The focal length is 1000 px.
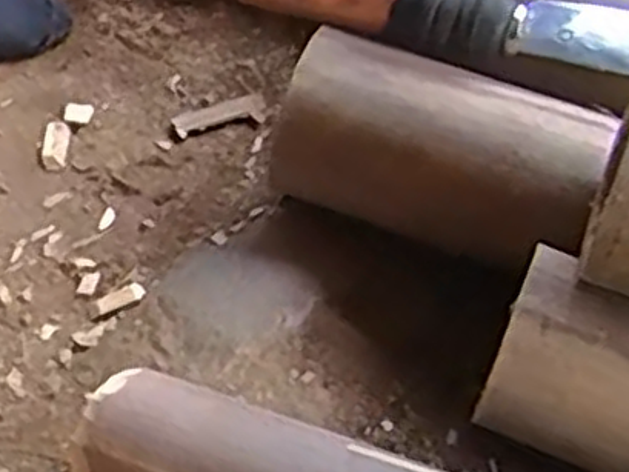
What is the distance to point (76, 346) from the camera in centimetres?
47.1

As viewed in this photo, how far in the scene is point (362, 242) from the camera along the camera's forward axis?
0.494 meters

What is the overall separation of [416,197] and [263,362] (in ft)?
0.341

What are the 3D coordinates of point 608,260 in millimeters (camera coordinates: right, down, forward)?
(108, 9, 371)

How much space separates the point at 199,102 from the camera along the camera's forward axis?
587 mm

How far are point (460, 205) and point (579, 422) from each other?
114mm

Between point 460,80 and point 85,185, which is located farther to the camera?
point 85,185

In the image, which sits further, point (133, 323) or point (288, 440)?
point (133, 323)

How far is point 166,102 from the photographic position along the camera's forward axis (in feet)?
1.914

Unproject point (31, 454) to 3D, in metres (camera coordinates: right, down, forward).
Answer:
(-0.122, 0.094, 0.438)

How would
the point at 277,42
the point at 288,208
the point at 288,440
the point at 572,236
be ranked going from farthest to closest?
the point at 277,42
the point at 288,208
the point at 572,236
the point at 288,440

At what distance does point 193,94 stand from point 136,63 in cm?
4.4

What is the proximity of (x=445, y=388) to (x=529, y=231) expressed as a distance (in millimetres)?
82

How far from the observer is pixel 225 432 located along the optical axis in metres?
0.385

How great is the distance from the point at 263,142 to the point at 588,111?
18.6 centimetres

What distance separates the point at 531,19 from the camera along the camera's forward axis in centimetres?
47.1

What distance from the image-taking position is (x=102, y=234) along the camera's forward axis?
0.516m

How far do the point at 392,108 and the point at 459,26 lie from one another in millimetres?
50

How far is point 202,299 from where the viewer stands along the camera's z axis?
47.7cm

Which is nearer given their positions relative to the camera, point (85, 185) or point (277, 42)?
point (85, 185)

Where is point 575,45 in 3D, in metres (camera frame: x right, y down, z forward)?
(0.123, -0.090, 0.468)

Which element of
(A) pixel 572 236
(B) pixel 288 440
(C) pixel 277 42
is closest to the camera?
(B) pixel 288 440

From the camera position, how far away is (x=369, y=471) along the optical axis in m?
0.372
